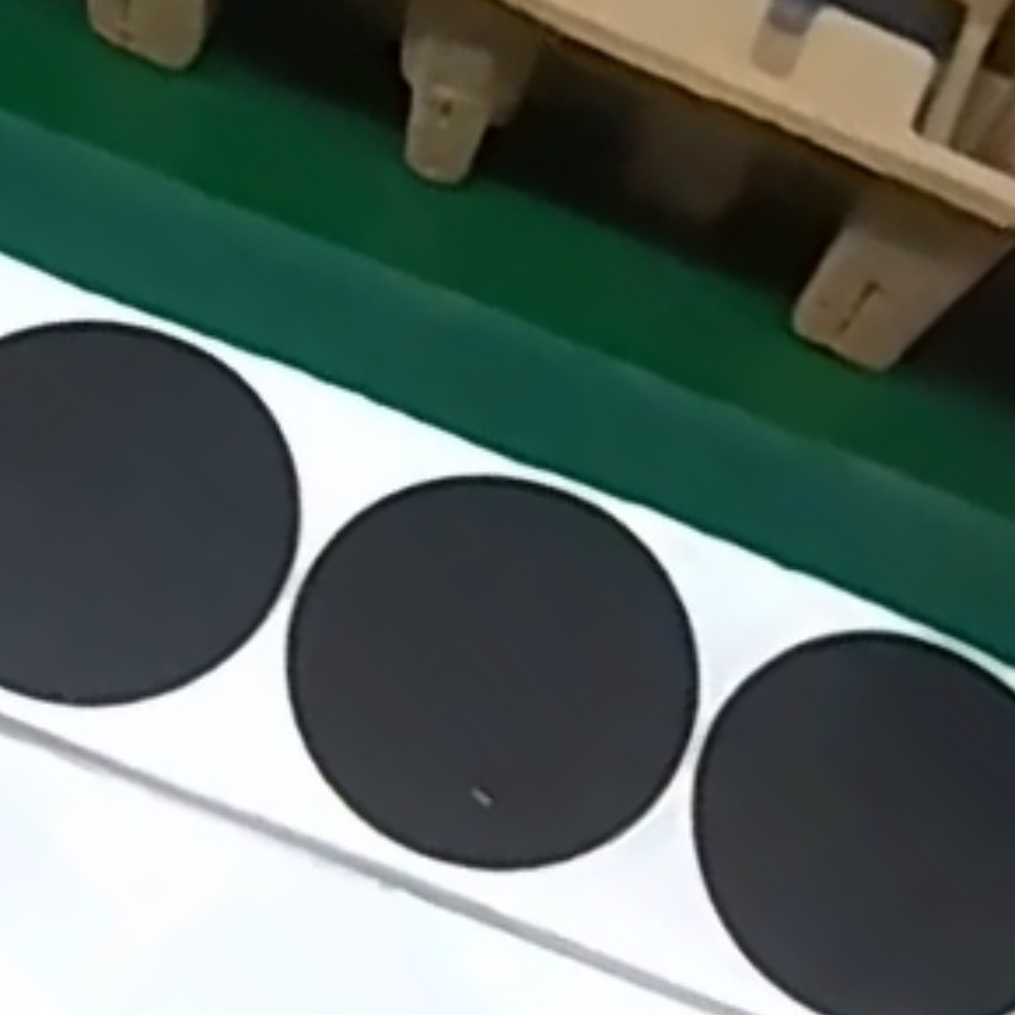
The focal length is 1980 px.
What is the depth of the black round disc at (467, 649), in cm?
46.4
